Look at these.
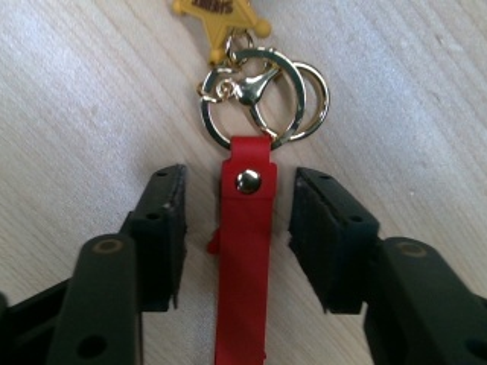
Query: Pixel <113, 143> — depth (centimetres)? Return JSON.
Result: {"value_cm": 10.0}
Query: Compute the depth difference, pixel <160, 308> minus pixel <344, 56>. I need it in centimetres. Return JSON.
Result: {"value_cm": -2.6}
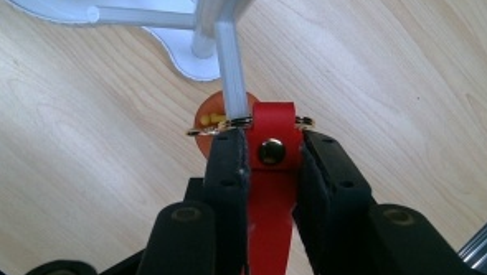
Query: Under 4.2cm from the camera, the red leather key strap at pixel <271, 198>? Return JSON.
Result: {"value": false}
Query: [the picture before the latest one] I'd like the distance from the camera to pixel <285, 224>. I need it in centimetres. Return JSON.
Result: {"value_cm": 11.3}
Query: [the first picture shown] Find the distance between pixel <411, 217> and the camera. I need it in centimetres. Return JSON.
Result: {"value_cm": 11.6}
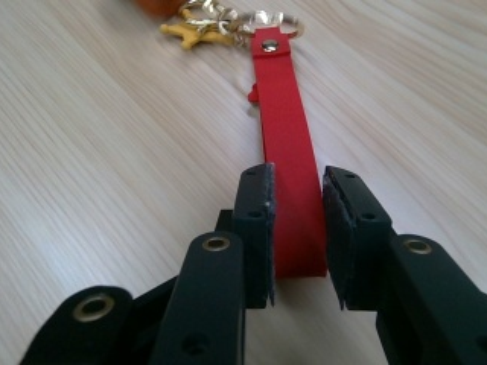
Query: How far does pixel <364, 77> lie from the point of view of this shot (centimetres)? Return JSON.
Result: {"value_cm": 14.2}
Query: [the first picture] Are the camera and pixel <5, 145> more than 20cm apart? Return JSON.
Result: {"value": false}
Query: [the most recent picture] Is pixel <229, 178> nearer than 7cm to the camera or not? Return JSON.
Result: {"value": false}
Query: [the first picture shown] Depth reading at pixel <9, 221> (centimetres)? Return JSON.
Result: {"value_cm": 10.3}
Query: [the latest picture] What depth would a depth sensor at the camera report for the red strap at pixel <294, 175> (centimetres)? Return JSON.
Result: {"value_cm": 9.8}
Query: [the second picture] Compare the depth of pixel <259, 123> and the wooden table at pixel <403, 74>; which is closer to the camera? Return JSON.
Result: {"value": "pixel <259, 123>"}
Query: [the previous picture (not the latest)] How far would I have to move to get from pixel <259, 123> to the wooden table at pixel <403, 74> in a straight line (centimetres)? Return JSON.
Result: {"value_cm": 29.4}
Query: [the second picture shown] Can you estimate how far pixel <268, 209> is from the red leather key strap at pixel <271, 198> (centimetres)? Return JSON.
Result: {"value_cm": 0.4}
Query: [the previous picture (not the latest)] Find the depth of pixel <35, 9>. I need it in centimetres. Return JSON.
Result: {"value_cm": 28.4}
